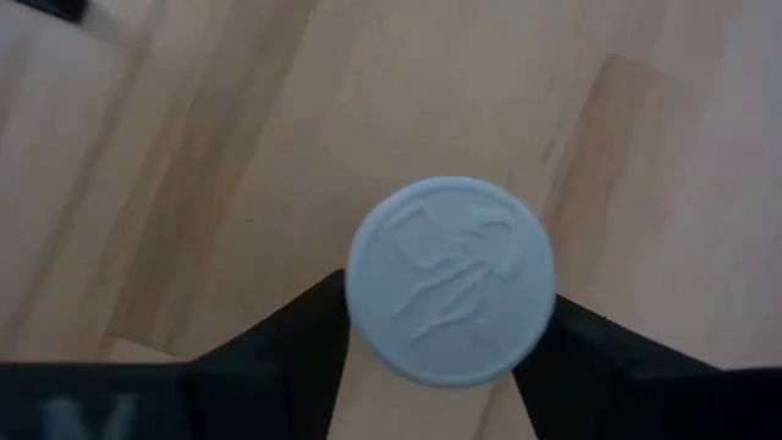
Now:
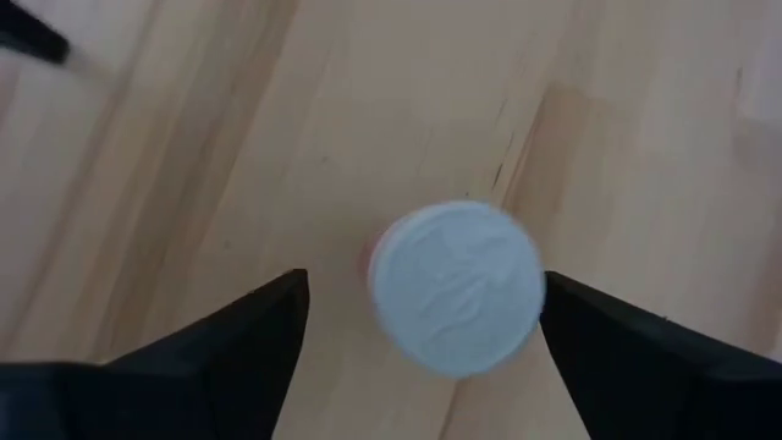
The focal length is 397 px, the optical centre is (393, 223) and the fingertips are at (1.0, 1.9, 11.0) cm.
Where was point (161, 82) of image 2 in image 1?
[184, 41]
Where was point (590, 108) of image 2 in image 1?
[653, 84]
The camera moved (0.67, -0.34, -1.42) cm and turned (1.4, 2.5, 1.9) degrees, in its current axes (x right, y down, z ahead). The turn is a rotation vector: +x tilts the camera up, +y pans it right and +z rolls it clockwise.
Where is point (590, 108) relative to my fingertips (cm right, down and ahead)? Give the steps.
Match in image 1: (653, 84)
Lens distortion: small
Corrected for the turn = (653, 84) rotated by (-1.4, -2.5, -1.9) degrees = (623, 90)
Parallax in x = 623 - 590 = 33 px
Pixels from centre = 623 - 393 = 230 px
Depth = (focal length * move right - pixels from centre * move ahead) / parallax = (397 * 0.67 - 230 * (-1.42)) / 33 = (265.99 - (-326.6)) / 33 = 592.59 / 33 = 18.0 cm
Right of the camera = (x - centre x) * depth / focal length = (590 - 393) * 18.0 / 397 = 8.9 cm
Down from the camera = (y - centre y) * depth / focal length = (108 - 223) * 18.0 / 397 = -5.2 cm
Offset = (right, down, depth) - fingertips = (8.9, -5.2, 18.0) - (1.0, 1.9, 11.0) = (7.9, -7.1, 7.0) cm
Would the fingertips close on that exact spot? no
